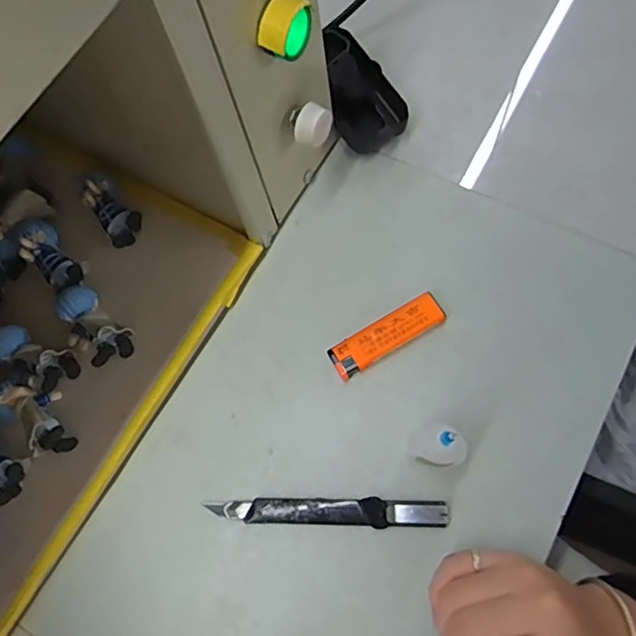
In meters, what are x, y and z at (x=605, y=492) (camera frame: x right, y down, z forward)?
(0.308, 0.187, 0.576)

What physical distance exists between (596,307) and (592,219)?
0.073m

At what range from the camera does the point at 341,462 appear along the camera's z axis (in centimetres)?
34.2

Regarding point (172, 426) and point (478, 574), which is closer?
point (478, 574)

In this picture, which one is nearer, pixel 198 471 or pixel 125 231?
pixel 198 471

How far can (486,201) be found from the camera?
392 mm

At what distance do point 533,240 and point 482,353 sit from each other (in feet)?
0.298

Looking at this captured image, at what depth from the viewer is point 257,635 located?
12.40 inches

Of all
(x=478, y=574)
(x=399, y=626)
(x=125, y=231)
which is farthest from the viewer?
(x=125, y=231)

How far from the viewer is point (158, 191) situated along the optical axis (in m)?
0.400

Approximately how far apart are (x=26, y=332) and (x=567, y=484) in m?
0.367

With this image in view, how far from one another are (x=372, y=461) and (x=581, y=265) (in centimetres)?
19.1

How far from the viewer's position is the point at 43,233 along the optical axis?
38.2 cm

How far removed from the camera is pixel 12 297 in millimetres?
384

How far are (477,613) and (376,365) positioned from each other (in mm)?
152

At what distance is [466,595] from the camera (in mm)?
275

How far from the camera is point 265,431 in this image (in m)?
0.354

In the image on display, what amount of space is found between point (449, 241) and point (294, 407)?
0.160 m

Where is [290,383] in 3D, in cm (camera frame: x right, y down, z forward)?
(-1.9, 4.4, 36.2)

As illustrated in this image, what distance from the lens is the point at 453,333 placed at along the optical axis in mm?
359

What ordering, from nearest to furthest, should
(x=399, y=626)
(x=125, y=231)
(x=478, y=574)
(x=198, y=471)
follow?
(x=478, y=574)
(x=399, y=626)
(x=198, y=471)
(x=125, y=231)

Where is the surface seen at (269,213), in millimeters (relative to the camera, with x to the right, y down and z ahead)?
(-34, -73, 375)

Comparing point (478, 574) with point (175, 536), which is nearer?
point (478, 574)
